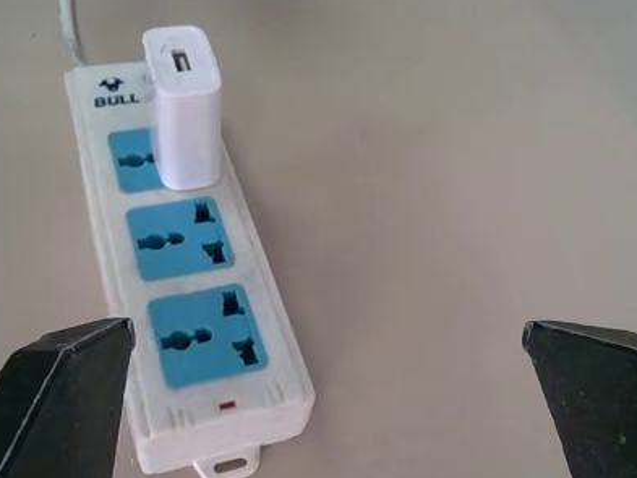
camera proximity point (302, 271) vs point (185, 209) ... point (185, 209)
